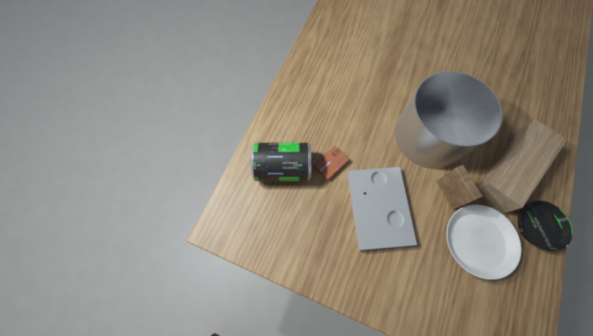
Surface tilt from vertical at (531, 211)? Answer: 90 deg.
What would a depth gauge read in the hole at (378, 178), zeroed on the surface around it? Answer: 8 millimetres.
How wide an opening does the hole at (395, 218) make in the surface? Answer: 32 millimetres.
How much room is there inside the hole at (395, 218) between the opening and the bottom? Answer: 9 millimetres.
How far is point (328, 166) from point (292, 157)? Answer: 92 millimetres.
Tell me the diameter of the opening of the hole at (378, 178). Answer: 31 millimetres.
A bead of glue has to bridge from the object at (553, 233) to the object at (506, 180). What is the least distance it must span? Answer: 16 millimetres.
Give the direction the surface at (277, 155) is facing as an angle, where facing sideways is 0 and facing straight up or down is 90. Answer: 86 deg.
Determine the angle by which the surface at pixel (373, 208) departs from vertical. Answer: 90 deg.
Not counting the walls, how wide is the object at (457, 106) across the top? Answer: 148 millimetres.
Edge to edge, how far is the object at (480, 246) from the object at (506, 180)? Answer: 14 millimetres.
